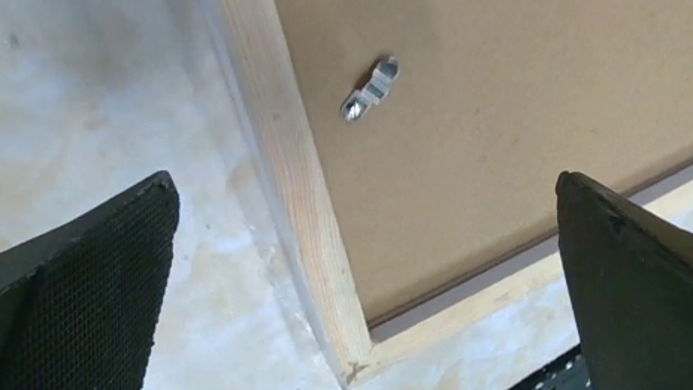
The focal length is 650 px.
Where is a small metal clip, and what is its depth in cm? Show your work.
Pixel: (363, 97)
Opposite edges: (347, 119), (397, 60)
Apparent size = √((397 − 347)² + (119 − 60)²) = 77 px
Actual size ≈ 2.3 cm
Distance from the camera = focal length × actual size / apparent size = 650 × 2.3 / 77 = 19.4 cm
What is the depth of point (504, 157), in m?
0.228
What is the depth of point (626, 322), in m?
0.109
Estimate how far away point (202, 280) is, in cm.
20.9
